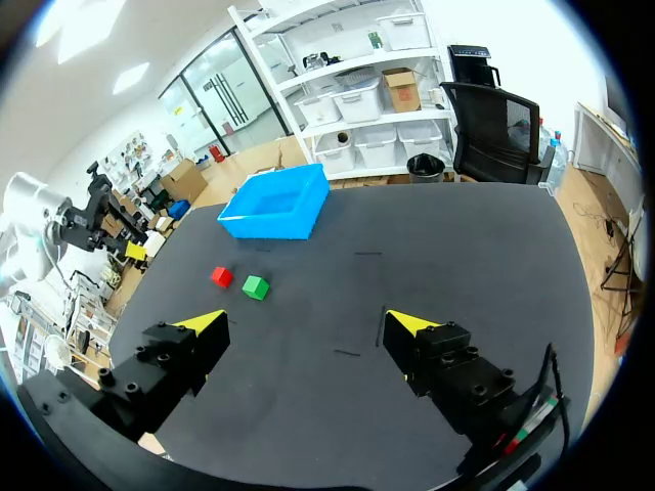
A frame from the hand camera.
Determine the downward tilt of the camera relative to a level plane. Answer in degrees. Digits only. 45
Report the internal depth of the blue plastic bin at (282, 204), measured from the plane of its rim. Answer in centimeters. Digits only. 7.0
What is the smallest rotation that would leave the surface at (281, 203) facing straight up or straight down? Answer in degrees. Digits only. 3
